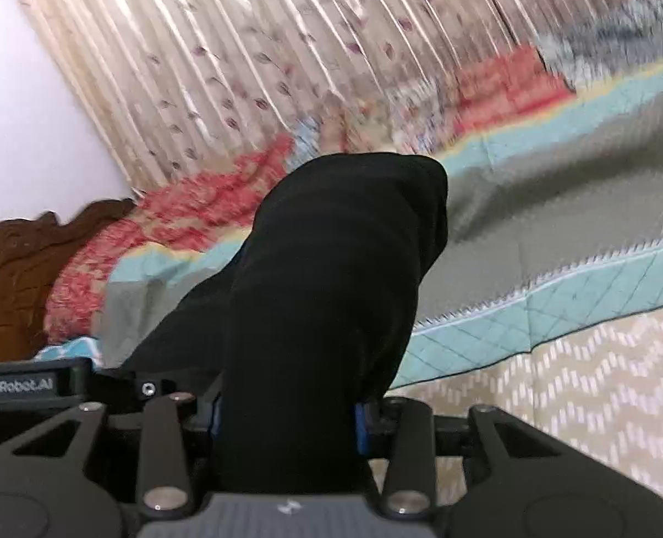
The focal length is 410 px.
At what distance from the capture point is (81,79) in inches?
51.65

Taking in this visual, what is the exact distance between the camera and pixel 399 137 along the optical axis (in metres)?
0.84

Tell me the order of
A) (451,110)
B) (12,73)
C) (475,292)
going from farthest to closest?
(12,73) → (451,110) → (475,292)

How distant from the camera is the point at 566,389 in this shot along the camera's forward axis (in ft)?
0.86

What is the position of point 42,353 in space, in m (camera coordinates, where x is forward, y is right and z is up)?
(0.884, -0.762, -0.221)

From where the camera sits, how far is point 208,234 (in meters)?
0.98

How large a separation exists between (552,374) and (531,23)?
1.12 m

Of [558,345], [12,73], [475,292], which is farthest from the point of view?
[12,73]

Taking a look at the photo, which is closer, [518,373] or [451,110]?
[518,373]

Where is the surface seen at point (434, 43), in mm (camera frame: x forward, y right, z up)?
(1064, 319, 663)

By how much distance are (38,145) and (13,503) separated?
5.230ft

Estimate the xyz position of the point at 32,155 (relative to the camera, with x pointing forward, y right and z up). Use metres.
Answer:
(1.147, -1.050, 0.426)

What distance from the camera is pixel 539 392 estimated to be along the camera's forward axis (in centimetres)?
27.7

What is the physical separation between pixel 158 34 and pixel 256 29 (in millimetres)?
385

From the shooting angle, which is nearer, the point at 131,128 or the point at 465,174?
the point at 465,174

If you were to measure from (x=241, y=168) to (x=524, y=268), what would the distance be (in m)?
0.90

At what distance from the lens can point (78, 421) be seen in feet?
0.24

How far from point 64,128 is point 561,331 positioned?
65.91 inches

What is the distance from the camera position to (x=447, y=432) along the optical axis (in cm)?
8.9

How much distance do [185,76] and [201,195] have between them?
506 millimetres

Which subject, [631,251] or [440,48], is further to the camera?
[440,48]

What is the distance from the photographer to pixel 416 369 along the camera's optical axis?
0.39 meters

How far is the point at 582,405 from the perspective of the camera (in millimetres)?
240
